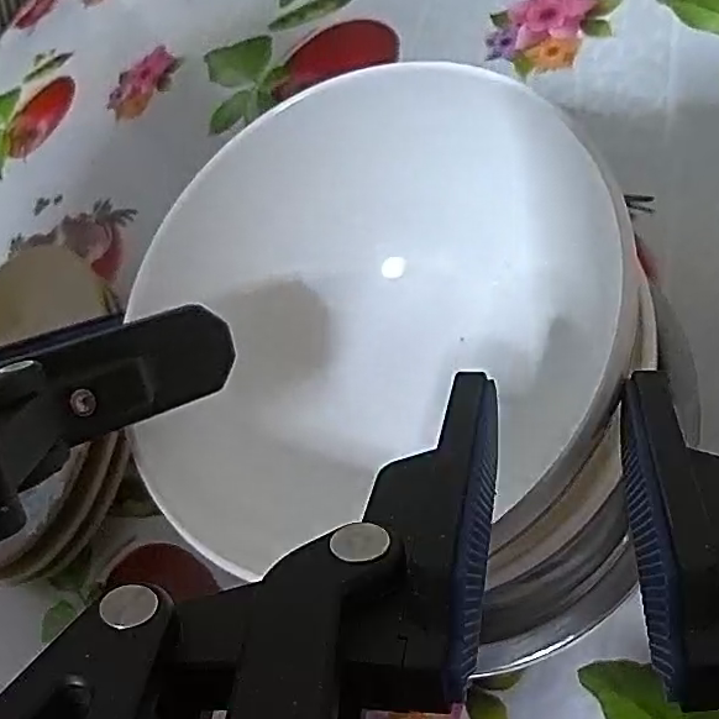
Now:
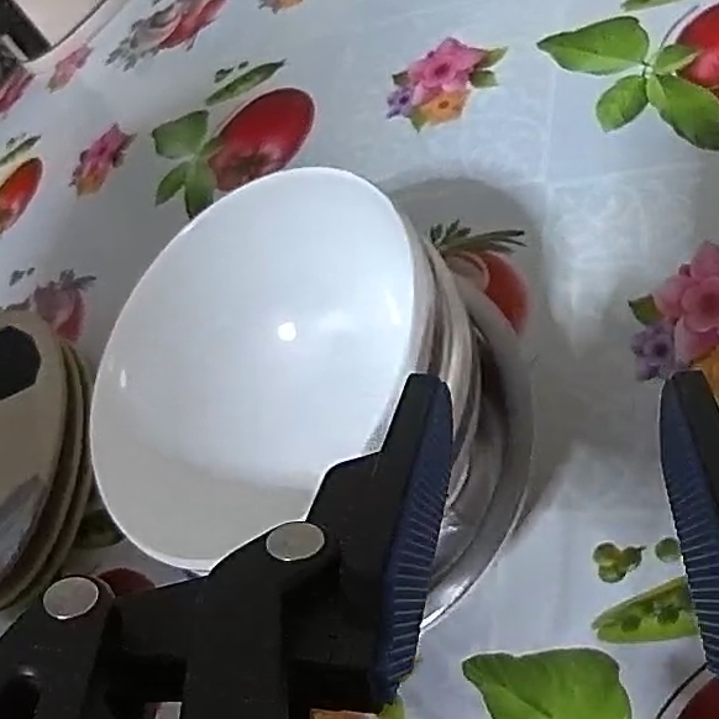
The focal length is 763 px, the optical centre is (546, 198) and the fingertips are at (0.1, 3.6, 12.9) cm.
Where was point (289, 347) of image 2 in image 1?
[394, 287]
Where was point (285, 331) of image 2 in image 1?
[391, 267]
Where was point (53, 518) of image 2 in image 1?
[87, 488]
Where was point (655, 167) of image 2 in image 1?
out of view
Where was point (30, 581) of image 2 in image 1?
[57, 553]
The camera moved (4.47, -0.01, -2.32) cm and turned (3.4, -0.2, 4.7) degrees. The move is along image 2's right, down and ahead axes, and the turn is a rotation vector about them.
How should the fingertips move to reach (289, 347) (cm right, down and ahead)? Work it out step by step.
Match in image 1: (394, 287)
Lens distortion: too large to triangulate
Depth by eye ≈ 19.9 cm
Right of the camera ≈ -7.1 cm
Down from the camera ≈ 4.1 cm
Offset = (right, down, depth) - fingertips = (-7.1, 4.1, 19.9) - (0.1, 3.6, 12.9) = (-7.2, 0.5, 7.0) cm
If I closed now, would that point be between the fingertips? no
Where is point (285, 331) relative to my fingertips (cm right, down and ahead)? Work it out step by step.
Match in image 1: (391, 267)
Lens distortion: too large to triangulate
Depth by eye ≈ 20.0 cm
Right of the camera ≈ -7.2 cm
Down from the camera ≈ 3.7 cm
Offset = (right, down, depth) - fingertips = (-7.2, 3.7, 20.0) - (0.1, 3.6, 12.9) = (-7.3, 0.1, 7.1) cm
If I closed now, would that point be between the fingertips? no
